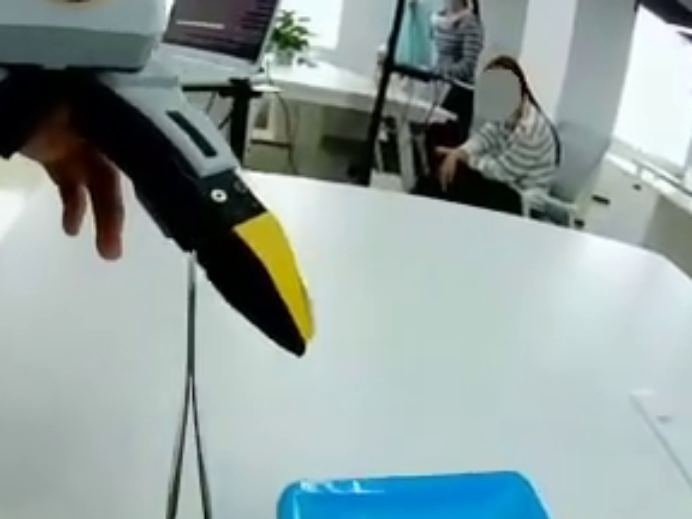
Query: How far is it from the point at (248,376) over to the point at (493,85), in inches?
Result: Close to 86.6 inches.
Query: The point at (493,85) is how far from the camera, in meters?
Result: I'd estimate 2.182 meters.
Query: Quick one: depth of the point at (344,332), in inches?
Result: Depth: 15.2 inches.
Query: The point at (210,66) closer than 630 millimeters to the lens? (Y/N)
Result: N
